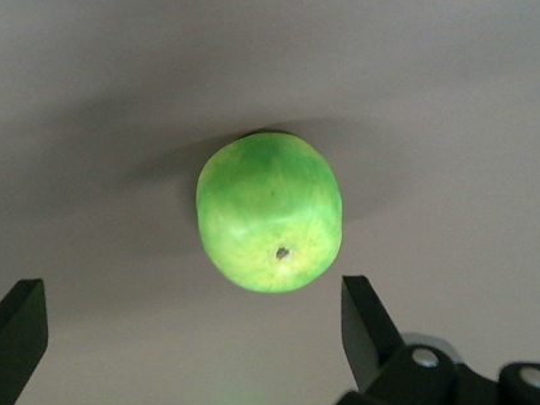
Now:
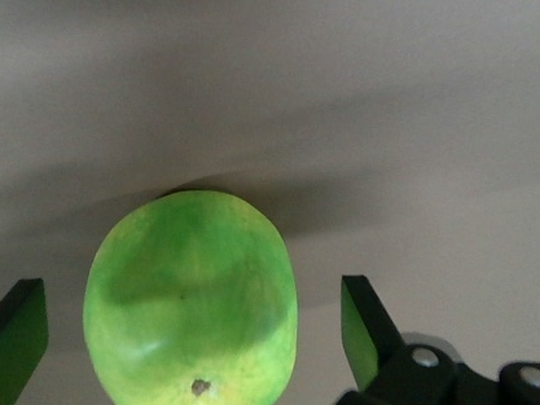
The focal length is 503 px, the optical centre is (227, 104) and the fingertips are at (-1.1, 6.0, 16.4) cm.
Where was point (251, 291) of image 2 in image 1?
[316, 191]
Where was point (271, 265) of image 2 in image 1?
[326, 178]
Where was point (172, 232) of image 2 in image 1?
[260, 156]
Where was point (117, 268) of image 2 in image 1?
[223, 179]
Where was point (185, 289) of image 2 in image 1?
[274, 188]
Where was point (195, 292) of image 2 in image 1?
[281, 190]
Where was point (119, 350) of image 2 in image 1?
[231, 227]
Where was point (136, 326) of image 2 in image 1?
[243, 212]
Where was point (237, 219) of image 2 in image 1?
[300, 149]
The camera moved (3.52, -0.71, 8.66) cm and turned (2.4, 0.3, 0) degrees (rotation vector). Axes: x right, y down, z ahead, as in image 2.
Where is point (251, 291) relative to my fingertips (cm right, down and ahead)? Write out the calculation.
Same point in image 1: (316, 191)
Lens distortion: small
With the camera's turn undone = (316, 191) rotated by (-2.4, -0.3, 0) degrees = (314, 213)
Disparity in y = 213 - 291 = -78 px
Pixels from centre = 213 - 104 = 109 px
Depth = (focal length * move down - pixels from centre * move ahead) / disparity = (503 * (-0.71) - 109 * 8.66) / (-78) = (-357.13 - 943.94) / (-78) = -1301.07 / (-78) = 16.7 cm
Right of the camera = (x - centre x) * depth / focal length = (251 - 227) * 16.7 / 503 = 0.8 cm
Down from the camera = (y - centre y) * depth / focal length = (291 - 104) * 16.7 / 503 = 6.2 cm
Offset = (right, down, depth) - fingertips = (0.8, 6.2, 16.7) - (-1.1, 6.0, 16.4) = (1.9, 0.2, 0.3) cm
Is that point where the fingertips would close? yes
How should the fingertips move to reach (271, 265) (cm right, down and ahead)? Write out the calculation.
Same point in image 1: (326, 178)
Lens distortion: small
With the camera's turn undone = (326, 178) rotated by (-2.4, -0.3, 0) degrees = (324, 200)
Disparity in y = 200 - 265 = -65 px
Pixels from centre = 200 - 104 = 96 px
Depth = (focal length * move down - pixels from centre * move ahead) / disparity = (503 * (-0.71) - 96 * 8.66) / (-65) = (-357.13 - 831.36) / (-65) = -1188.49 / (-65) = 18.3 cm
Right of the camera = (x - centre x) * depth / focal length = (271 - 227) * 18.3 / 503 = 1.6 cm
Down from the camera = (y - centre y) * depth / focal length = (265 - 104) * 18.3 / 503 = 5.9 cm
Offset = (right, down, depth) - fingertips = (1.6, 5.9, 18.3) - (-1.1, 6.0, 16.4) = (2.7, -0.1, 1.9) cm
Is that point where the fingertips would close? no
